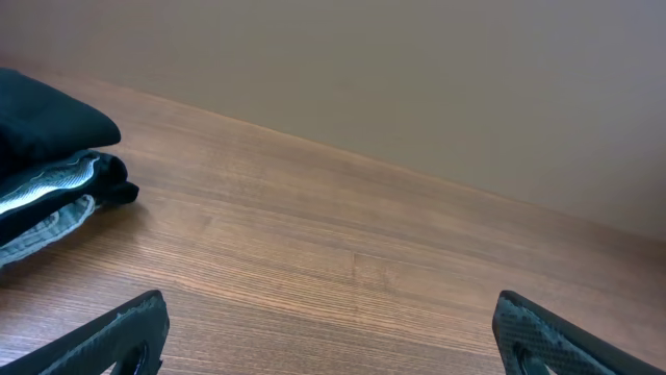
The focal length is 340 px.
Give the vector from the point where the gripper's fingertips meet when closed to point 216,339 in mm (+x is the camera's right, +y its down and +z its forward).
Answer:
(-87, 80, 159)

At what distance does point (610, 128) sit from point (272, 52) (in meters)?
0.601

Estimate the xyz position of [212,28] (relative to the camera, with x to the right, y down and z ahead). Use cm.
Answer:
(-18.6, -24.5, 51.5)

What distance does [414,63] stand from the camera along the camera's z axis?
53.7 centimetres

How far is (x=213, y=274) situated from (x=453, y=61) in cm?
46.9

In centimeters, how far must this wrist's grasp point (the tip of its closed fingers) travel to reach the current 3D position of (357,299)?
24.9

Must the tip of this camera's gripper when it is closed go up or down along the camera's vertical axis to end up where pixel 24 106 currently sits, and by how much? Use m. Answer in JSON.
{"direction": "up", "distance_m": 0.093}

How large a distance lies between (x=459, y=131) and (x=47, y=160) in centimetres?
56.7

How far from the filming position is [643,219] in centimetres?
69.9

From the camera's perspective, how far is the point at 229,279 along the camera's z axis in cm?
30.4

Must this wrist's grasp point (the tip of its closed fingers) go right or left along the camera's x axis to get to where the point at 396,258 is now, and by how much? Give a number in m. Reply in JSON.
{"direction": "right", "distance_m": 0.077}

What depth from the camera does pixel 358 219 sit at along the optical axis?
451 millimetres

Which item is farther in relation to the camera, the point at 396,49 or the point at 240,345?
the point at 396,49

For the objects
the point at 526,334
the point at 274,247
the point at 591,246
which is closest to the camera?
the point at 526,334

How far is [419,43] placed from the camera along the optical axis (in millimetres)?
521

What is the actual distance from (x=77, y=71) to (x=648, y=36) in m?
0.906

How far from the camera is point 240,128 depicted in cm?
56.7

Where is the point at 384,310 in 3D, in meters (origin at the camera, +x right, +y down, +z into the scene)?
(0.050, 0.120, 0.331)

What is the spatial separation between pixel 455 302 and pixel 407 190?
23.2 cm

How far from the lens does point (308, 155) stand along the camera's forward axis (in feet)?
1.837

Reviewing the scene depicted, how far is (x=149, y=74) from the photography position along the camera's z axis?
0.553 metres

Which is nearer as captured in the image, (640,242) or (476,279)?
(476,279)

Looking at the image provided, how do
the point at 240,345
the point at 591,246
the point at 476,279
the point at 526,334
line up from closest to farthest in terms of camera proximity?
the point at 526,334 < the point at 240,345 < the point at 476,279 < the point at 591,246

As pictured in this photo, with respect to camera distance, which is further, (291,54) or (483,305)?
(291,54)

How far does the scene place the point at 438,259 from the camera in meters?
0.429

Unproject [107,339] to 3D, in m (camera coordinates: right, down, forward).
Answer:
(-0.048, 0.032, 0.071)

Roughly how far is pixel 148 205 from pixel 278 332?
19.3cm
